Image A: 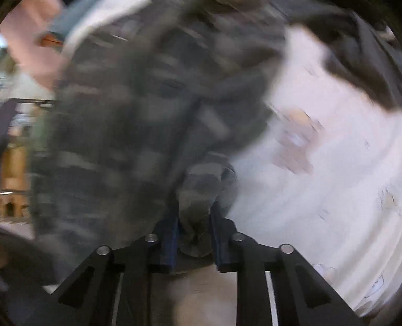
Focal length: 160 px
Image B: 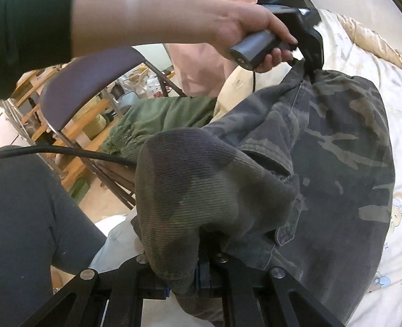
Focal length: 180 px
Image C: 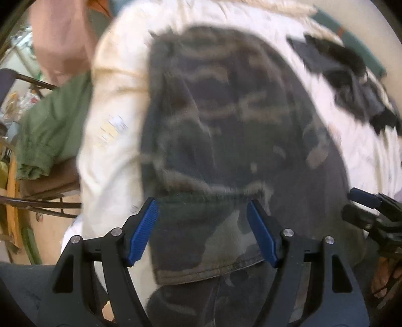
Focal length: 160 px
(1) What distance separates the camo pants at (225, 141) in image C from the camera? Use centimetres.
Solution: 18.8 cm
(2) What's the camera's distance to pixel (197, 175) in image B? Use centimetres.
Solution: 6.5 cm
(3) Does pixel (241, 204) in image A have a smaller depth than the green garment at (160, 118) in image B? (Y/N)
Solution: Y
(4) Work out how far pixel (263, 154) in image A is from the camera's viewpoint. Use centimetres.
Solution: 15.5 cm
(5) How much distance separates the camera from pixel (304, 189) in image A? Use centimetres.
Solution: 13.5 cm
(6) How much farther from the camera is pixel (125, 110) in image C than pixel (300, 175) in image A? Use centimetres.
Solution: 6.5 cm
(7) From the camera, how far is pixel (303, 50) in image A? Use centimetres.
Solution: 16.4 cm
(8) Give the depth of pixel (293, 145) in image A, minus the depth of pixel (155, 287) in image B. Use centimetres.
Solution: 8.9 cm
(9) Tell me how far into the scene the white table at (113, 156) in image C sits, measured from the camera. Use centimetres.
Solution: 18.3 cm
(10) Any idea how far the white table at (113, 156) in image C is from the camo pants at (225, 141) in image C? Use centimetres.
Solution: 14.9 cm
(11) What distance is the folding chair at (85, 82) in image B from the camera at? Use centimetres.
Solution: 50.0 cm
